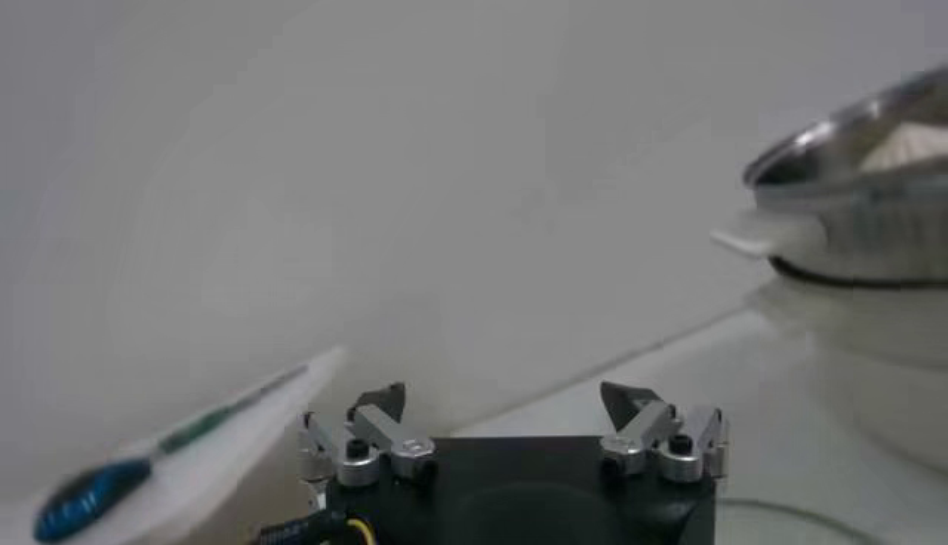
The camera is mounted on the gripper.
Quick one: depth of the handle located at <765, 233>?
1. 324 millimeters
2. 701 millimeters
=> 1. 324 millimeters
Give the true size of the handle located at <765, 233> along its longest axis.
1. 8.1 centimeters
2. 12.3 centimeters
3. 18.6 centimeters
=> 1. 8.1 centimeters
